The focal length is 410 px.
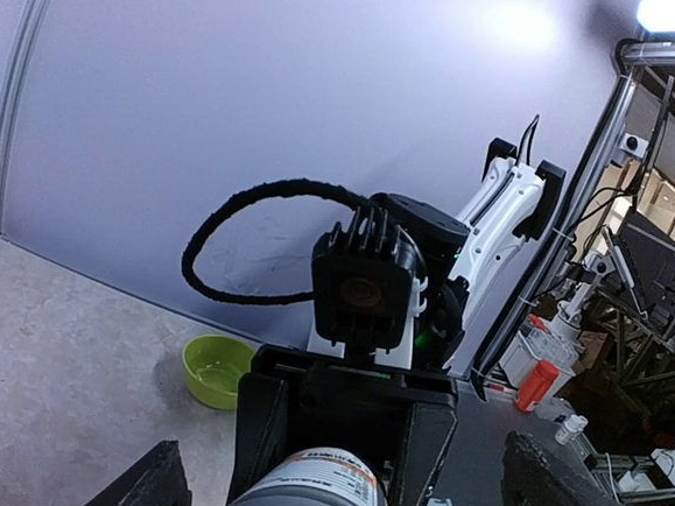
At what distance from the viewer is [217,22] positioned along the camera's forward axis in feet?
1.792

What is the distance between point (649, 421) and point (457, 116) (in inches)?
94.31

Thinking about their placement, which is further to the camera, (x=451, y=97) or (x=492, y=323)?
(x=492, y=323)

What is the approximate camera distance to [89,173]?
2.007 feet

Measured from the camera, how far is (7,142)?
56.5 cm

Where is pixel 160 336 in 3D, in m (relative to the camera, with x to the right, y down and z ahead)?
(-0.258, 0.120, 0.554)

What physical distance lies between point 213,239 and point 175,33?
346 mm

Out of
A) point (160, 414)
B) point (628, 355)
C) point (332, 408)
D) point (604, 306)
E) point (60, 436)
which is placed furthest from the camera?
point (604, 306)

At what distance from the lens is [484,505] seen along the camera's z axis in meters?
0.474

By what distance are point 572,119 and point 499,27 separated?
214 millimetres

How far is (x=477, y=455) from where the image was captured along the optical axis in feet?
1.899

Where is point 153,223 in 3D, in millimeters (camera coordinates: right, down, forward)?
(-313, -51, 653)

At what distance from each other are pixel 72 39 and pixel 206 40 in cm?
24.6

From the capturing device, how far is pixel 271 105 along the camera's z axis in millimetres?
601

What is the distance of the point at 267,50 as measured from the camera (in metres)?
0.569

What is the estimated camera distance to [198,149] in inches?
24.29

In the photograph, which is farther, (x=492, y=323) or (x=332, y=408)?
(x=492, y=323)

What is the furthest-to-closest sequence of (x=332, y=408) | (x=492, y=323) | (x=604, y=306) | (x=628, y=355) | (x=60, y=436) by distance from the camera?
(x=604, y=306), (x=628, y=355), (x=492, y=323), (x=60, y=436), (x=332, y=408)

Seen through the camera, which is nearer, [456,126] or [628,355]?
[456,126]

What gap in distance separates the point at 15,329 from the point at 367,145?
22.83 inches

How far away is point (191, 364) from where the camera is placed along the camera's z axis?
1.605 ft

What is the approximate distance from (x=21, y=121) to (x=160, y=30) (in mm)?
312

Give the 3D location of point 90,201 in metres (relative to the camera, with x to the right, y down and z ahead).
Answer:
(-0.432, -0.092, 0.629)
